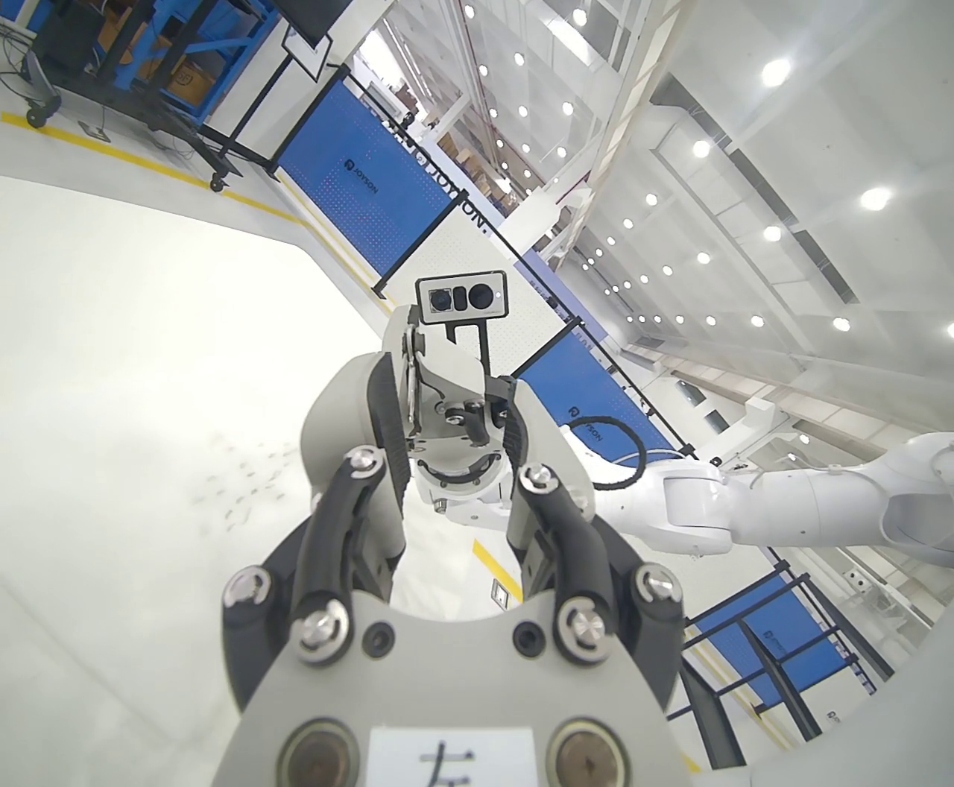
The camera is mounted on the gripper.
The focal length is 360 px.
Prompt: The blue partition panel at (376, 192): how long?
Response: 142 centimetres.

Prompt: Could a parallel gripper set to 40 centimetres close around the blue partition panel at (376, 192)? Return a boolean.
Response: False

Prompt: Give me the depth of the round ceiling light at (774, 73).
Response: 266 centimetres.

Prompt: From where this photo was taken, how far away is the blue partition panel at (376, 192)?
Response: 309 centimetres.

